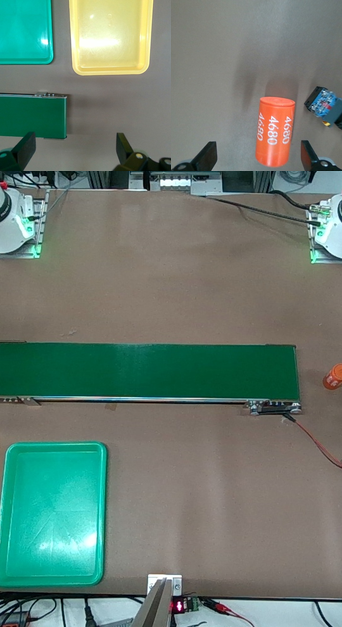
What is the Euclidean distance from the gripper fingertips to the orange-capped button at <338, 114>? 10.4 cm
